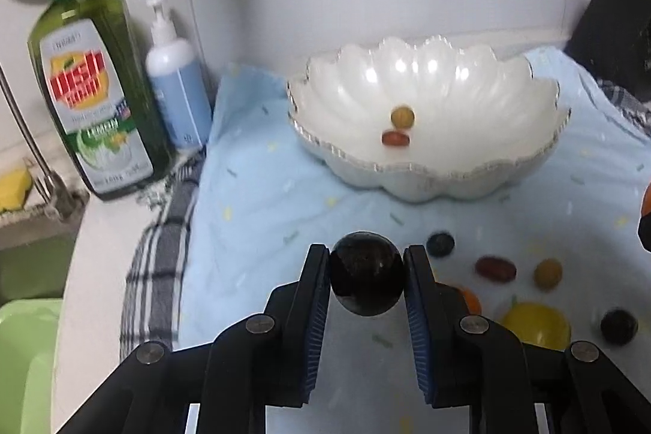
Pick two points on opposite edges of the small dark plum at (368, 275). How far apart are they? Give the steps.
Real size ≈ 2.8 cm
Endpoints: (362, 231), (374, 316)
Apparent size = √((374 − 362)² + (316 − 231)²) = 86 px
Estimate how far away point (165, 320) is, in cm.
22.8
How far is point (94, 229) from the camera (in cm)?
30.9
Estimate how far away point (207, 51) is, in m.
0.41
